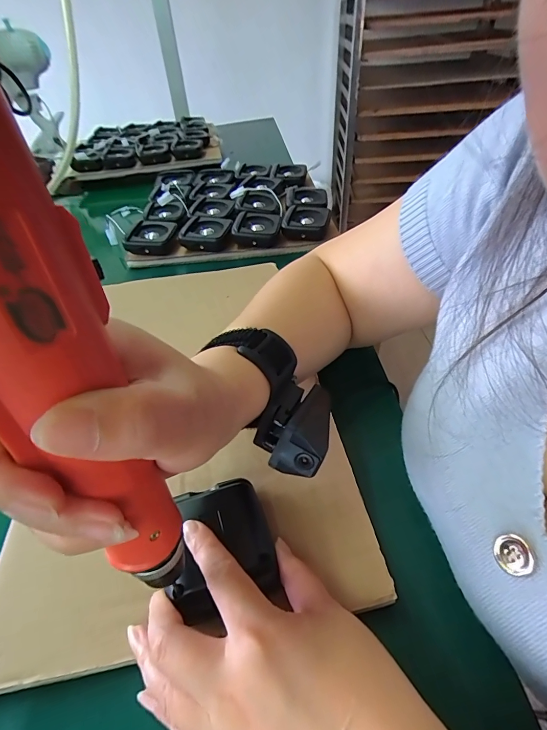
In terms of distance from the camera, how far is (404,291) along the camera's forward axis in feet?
0.933

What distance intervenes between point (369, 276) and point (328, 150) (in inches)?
100.42

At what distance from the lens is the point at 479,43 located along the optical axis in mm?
1369

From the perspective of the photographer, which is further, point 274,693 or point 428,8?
point 428,8

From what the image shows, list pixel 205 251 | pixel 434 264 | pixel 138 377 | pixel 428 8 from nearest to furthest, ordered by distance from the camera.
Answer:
pixel 138 377 < pixel 434 264 < pixel 205 251 < pixel 428 8

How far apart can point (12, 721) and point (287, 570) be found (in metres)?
0.166

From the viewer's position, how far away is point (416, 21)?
1314mm

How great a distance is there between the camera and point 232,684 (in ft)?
0.508

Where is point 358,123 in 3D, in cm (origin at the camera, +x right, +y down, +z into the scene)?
(30.1, -86.0, 131.0)

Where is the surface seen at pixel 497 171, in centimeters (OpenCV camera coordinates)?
(12.2, -10.6, 20.1)

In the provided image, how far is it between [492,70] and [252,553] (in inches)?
72.69

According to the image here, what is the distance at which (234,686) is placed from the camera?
0.508ft

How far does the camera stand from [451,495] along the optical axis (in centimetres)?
20.5

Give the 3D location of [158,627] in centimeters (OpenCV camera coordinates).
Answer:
(-5.6, 12.7, 17.8)

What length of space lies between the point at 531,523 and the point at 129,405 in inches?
7.39

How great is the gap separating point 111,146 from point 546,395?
0.971 metres

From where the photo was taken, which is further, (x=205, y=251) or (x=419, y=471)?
(x=205, y=251)

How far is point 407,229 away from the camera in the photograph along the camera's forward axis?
253 mm

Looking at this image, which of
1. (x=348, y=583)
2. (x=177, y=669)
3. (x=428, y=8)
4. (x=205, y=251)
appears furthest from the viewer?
(x=428, y=8)

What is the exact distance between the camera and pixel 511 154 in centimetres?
19.5

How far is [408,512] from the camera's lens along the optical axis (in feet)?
0.869

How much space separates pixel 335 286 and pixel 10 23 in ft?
3.503

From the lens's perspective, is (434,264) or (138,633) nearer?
(138,633)
